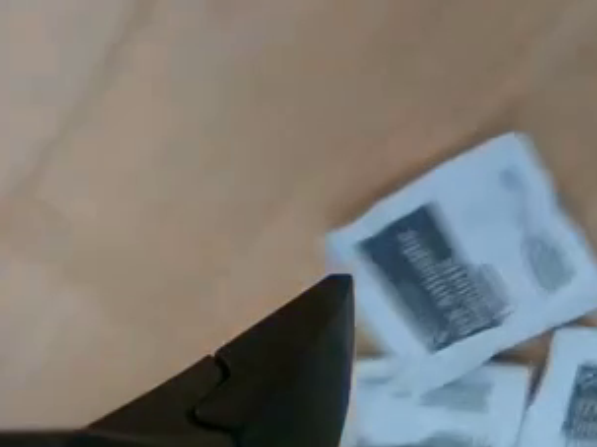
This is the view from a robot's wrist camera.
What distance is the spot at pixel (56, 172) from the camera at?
~15.2 centimetres

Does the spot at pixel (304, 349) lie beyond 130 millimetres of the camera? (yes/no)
No

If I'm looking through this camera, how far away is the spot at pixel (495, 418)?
~15.8 centimetres

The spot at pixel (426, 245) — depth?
~14.2 centimetres

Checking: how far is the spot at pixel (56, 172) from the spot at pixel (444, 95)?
~8.6 centimetres

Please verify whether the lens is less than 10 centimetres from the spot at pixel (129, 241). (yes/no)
No

